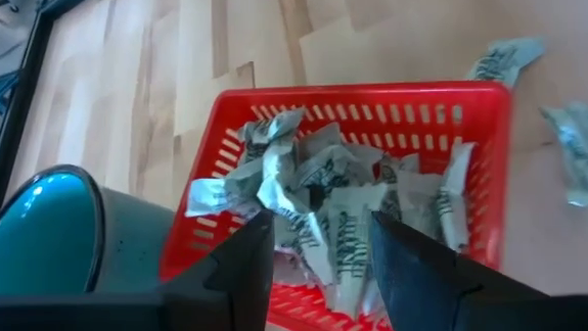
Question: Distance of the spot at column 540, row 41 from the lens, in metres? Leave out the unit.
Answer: 0.182

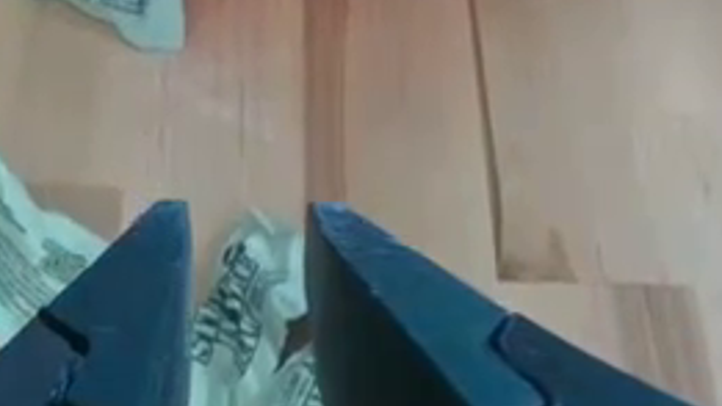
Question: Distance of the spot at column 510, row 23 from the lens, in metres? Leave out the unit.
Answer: 0.244

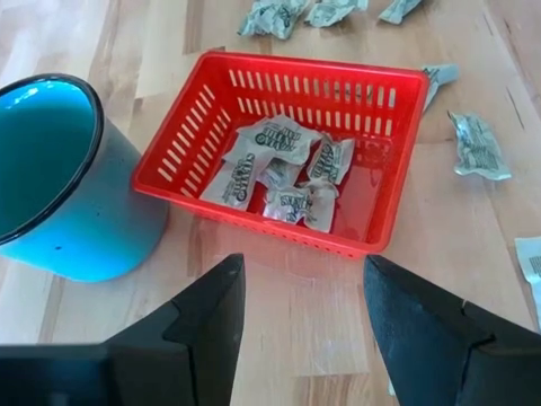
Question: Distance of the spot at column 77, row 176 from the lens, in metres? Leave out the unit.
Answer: 0.178

